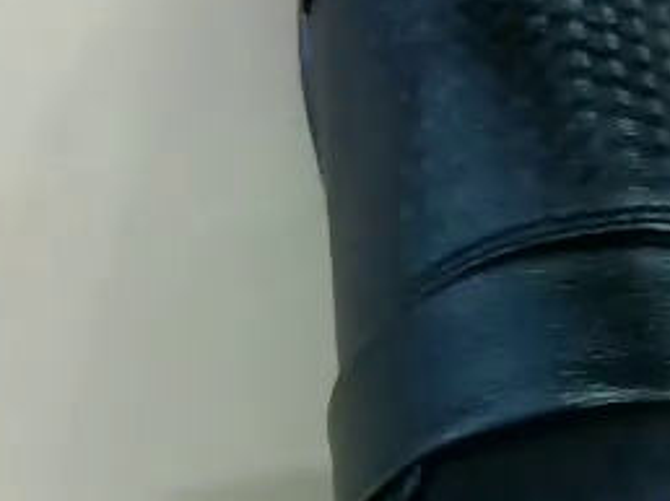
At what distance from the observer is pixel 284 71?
0.20m

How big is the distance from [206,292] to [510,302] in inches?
4.12

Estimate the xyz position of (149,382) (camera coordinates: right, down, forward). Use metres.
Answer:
(-0.042, 0.029, 0.208)

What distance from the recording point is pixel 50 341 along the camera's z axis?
208 mm

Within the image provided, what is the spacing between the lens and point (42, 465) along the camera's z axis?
212mm

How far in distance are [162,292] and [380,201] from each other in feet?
0.29

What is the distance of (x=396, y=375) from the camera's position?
0.12m

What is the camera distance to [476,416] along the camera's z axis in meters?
0.11

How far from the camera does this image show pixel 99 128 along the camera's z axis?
20.1 centimetres

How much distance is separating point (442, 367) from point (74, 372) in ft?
0.40

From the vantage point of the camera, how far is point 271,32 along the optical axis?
0.20 meters

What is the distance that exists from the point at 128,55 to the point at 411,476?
0.411ft

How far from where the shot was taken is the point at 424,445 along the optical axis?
108 millimetres

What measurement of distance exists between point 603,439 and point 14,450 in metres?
0.16

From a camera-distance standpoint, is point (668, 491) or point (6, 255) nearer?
point (668, 491)

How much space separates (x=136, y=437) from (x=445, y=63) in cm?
12.1

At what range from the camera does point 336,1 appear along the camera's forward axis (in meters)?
0.15

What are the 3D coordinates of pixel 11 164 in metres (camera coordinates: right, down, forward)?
(-0.072, -0.020, 0.203)

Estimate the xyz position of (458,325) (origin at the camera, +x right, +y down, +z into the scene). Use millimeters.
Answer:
(15, 9, 114)
